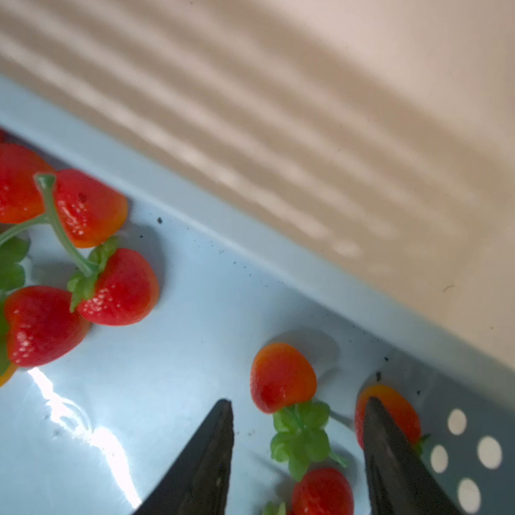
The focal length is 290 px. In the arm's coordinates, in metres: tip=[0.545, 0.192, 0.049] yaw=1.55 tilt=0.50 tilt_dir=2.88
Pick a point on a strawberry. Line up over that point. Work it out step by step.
Strawberry: pixel (47, 329)
Going straight down, the gripper lands at: (281, 385)
Gap right in the image ≈ -0.091 m
Gap up in the image ≈ 0.024 m
Image right, in the arm's axes = (cos(yaw), sin(yaw)) = (cos(1.55), sin(1.55)) = (0.021, 1.000)
Image up, in the arm's axes = (-sin(yaw), cos(yaw)) = (-1.000, 0.021)
Move = gap right * image right + gap up * image up = -0.091 * (0.021, 1.000) + 0.024 * (-1.000, 0.021) = (-0.026, -0.090) m
Target = tip + move = (0.545, 0.192) + (-0.026, -0.090) = (0.519, 0.102) m
Distance to move = sqrt((-0.026)^2 + (-0.090)^2) = 0.094 m
Lined up before the move (within 0.02 m)? 0.094 >= 0.02, so no
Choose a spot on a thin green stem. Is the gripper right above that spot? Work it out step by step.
Thin green stem: pixel (13, 231)
Going straight down, the gripper lands at: (281, 385)
Gap right in the image ≈ -0.106 m
Gap up in the image ≈ 0.060 m
Image right, in the arm's axes = (cos(yaw), sin(yaw)) = (cos(1.55), sin(1.55)) = (0.021, 1.000)
Image up, in the arm's axes = (-sin(yaw), cos(yaw)) = (-1.000, 0.021)
Move = gap right * image right + gap up * image up = -0.106 * (0.021, 1.000) + 0.060 * (-1.000, 0.021) = (-0.062, -0.105) m
Target = tip + move = (0.545, 0.192) + (-0.062, -0.105) = (0.483, 0.087) m
Distance to move = sqrt((-0.062)^2 + (-0.105)^2) = 0.122 m
Lined up (within 0.02 m)? 0.122 >= 0.02, so no
